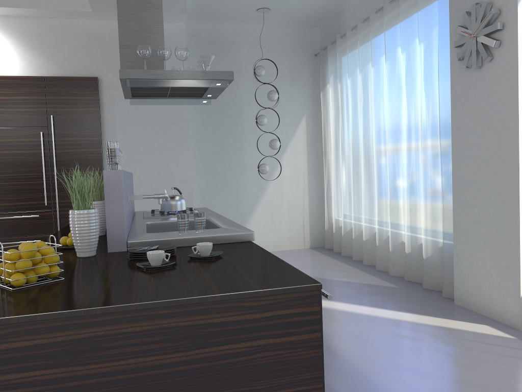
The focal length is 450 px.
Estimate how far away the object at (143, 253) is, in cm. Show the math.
Edges: (127, 254), (176, 252)
Actual span ≈ 24.5 cm
Apparent span = √((176 − 127)² + (254 − 252)²) = 49 px
Distance from the camera = focal length × actual span / apparent span = 450 × 24.5 / 49 = 225.0 cm
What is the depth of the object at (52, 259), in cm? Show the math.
Edges: (43, 259), (59, 259)
Actual span ≈ 6.4 cm
Apparent span = 59 − 43 = 16 px
Distance from the camera = focal length × actual span / apparent span = 450 × 6.4 / 16 = 180.0 cm
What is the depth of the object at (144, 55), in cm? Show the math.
Edges: (145, 45), (145, 70)
Actual span ≈ 20.3 cm
Apparent span = 70 − 45 = 25 px
Distance from the camera = focal length × actual span / apparent span = 450 × 20.3 / 25 = 365.4 cm
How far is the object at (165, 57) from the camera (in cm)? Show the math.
Edges: (160, 46), (165, 70)
Actual span ≈ 19.9 cm
Apparent span = √((165 − 160)² + (70 − 46)²) = 25 px
Distance from the camera = focal length × actual span / apparent span = 450 × 19.9 / 25 = 358.2 cm
